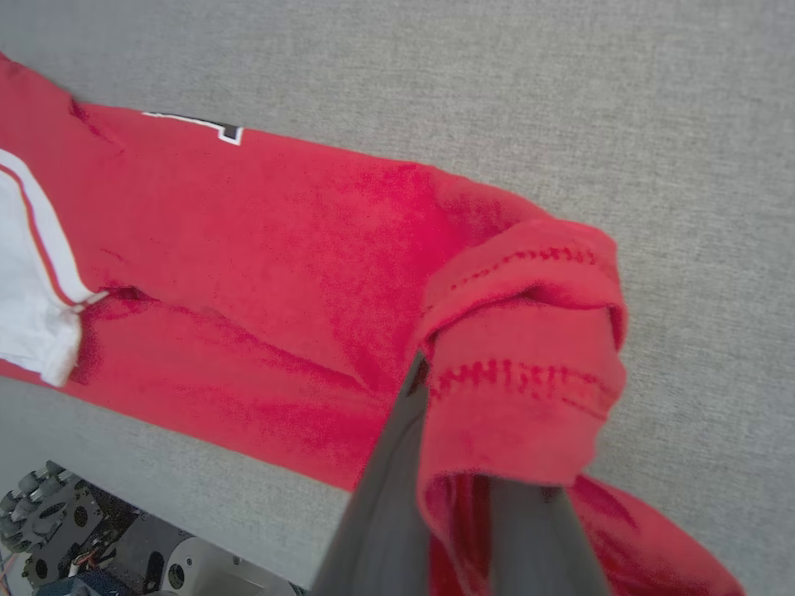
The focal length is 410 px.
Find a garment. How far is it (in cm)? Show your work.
Pixel: (207, 271)
Edges: (300, 472), (430, 167)
Apparent size = √((430 - 300)² + (472 - 167)²) = 332 px
True size ≈ 14.4 cm
Depth = focal length · true size / apparent size = 410 · 14.4 / 332 = 17.8 cm
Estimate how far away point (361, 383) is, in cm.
16.8
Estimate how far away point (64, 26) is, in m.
0.236
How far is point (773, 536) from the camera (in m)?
0.137
